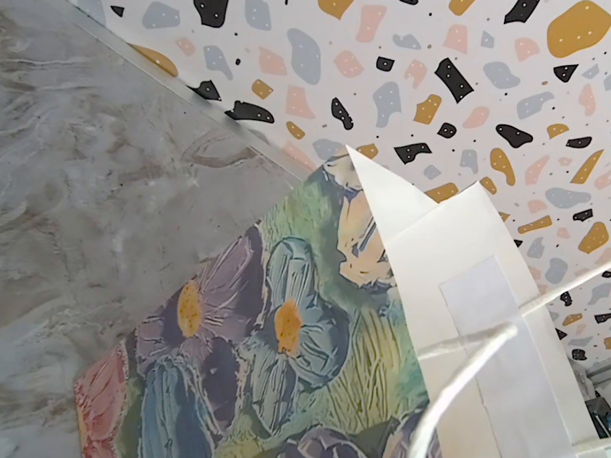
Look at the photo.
[request] What depth does the camera see the surface at x=585, y=64 at? Use millimetres.
[reply] Around 472 mm
[request] how far between the surface at x=601, y=30 and the surface at x=103, y=187
Use millimetres.
[reply] Around 486 mm
[request] I need to know which of the surface at x=219, y=419 and the surface at x=599, y=121 is farther from the camera.
[reply] The surface at x=599, y=121
[request] How far from the camera would you say the surface at x=601, y=30 is? Use millimetres.
[reply] Around 446 mm
[request] Estimate the camera's range to the surface at x=400, y=122. Use millimetres.
[reply] Around 557 mm
[request] Give me the range from the camera to the surface at x=203, y=454. Use millimetres.
[reply] Around 232 mm
[request] What depth does the camera see the surface at x=103, y=187 at? Use millimetres.
[reply] Around 438 mm
[request] In the actual world, the surface at x=585, y=64 is how far from the surface at x=599, y=121? Use millimetres.
[reply] Around 81 mm
